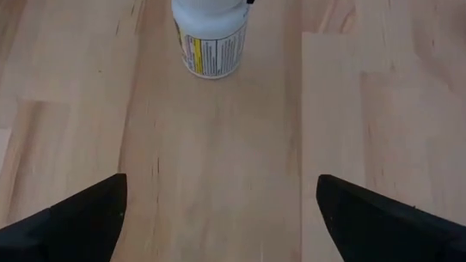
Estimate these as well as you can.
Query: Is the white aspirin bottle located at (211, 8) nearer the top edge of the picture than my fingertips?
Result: Yes.
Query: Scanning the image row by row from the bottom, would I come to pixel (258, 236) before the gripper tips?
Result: Yes.
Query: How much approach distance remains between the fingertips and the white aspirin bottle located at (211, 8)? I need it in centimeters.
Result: About 7.2 centimeters, forward only.
